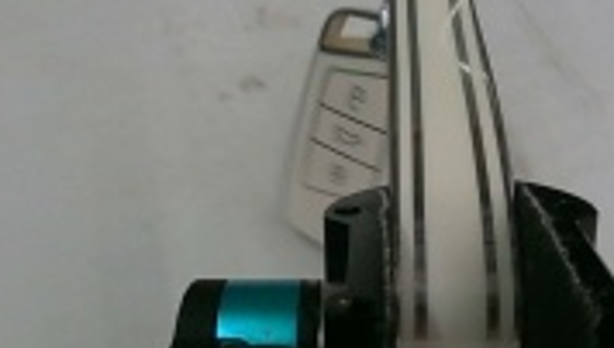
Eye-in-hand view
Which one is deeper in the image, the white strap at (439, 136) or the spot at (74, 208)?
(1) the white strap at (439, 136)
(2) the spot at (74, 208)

(2)

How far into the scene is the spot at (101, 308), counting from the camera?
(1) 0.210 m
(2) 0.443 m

(1)

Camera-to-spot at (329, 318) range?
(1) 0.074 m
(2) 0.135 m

(1)

